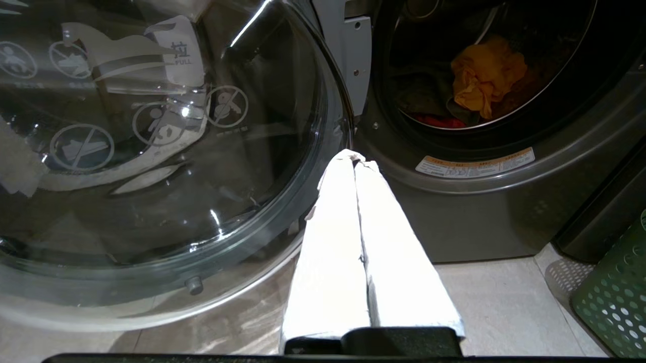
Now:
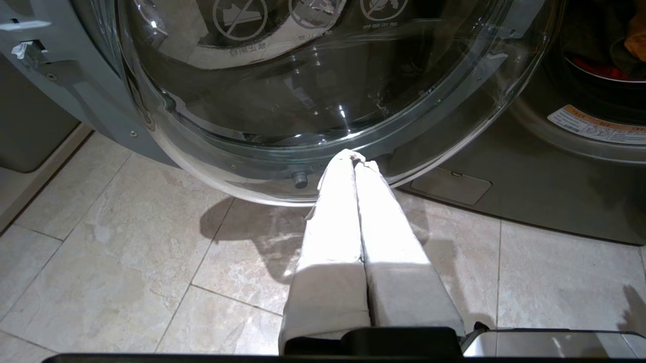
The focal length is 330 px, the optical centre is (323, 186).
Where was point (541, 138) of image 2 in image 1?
[417, 187]
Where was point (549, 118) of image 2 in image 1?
[417, 169]
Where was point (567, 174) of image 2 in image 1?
[450, 211]
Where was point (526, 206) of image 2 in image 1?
[432, 247]
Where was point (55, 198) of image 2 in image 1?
out of view
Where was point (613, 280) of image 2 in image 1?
[524, 293]
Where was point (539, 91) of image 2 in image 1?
[399, 149]
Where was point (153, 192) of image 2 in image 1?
[44, 340]
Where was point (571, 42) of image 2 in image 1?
[419, 104]
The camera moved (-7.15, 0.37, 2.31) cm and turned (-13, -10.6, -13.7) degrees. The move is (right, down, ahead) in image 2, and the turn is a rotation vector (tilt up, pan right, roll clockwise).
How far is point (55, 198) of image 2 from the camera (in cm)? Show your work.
In image 1: out of view, so can't triangulate
Estimated depth ≈ 83.5 cm
